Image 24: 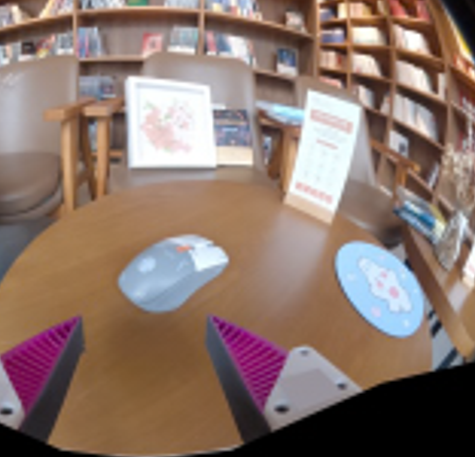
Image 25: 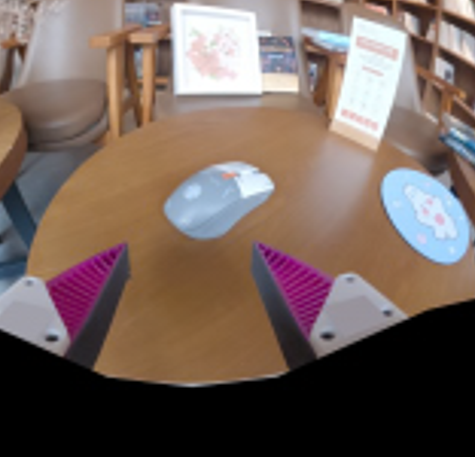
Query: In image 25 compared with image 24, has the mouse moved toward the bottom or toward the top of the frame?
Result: Toward the top
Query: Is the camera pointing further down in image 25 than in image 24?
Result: Yes
